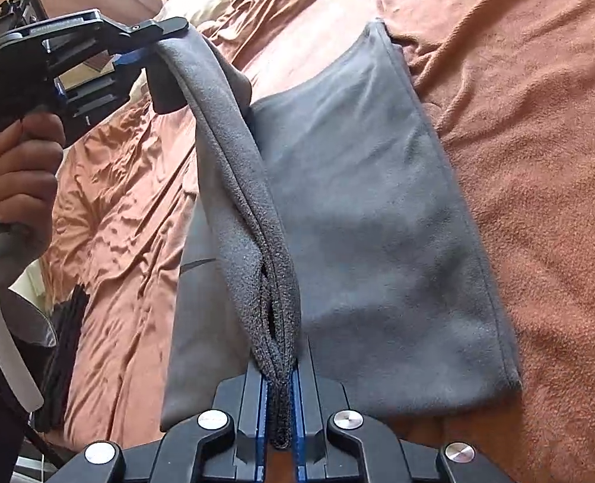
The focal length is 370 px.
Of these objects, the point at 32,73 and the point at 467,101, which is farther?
the point at 467,101

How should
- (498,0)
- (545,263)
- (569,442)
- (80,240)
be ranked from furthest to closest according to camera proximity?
1. (80,240)
2. (498,0)
3. (545,263)
4. (569,442)

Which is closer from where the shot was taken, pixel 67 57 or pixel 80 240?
pixel 67 57

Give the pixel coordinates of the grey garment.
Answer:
(378, 188)

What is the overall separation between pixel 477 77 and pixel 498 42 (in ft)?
0.13

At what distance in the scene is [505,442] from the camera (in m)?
0.14

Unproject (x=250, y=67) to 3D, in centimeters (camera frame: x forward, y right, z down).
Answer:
(57.8, -7.4, -28.9)

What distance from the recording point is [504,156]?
0.21 meters

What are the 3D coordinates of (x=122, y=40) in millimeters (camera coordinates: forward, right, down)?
(162, -89, -106)

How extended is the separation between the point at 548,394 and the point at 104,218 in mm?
1106

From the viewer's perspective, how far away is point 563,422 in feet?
0.42

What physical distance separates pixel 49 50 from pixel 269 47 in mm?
471

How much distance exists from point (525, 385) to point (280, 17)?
2.037ft

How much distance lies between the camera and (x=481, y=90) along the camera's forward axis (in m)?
0.23

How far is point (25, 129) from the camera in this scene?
17.3cm

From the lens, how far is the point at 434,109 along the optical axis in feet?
0.84

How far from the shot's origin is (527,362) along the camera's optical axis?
0.15 metres

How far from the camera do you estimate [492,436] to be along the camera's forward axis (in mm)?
149
